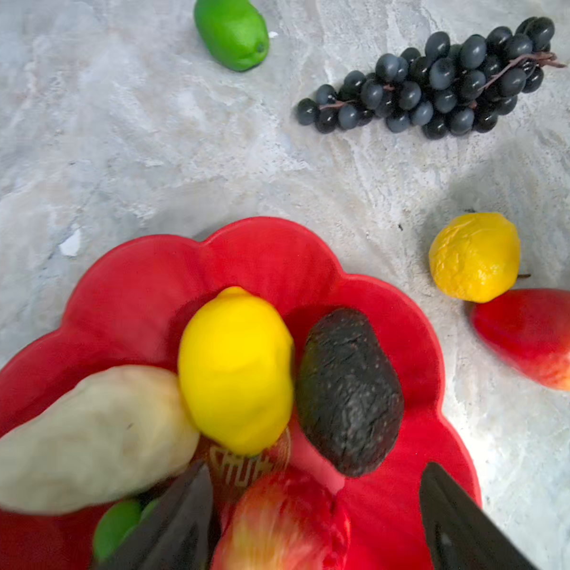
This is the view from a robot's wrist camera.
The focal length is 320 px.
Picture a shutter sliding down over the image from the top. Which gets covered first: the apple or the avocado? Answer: the avocado
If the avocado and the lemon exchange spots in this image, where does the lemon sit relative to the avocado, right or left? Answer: right
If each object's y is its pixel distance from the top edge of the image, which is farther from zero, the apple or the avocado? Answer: the apple
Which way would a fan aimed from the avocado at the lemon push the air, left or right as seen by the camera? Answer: left
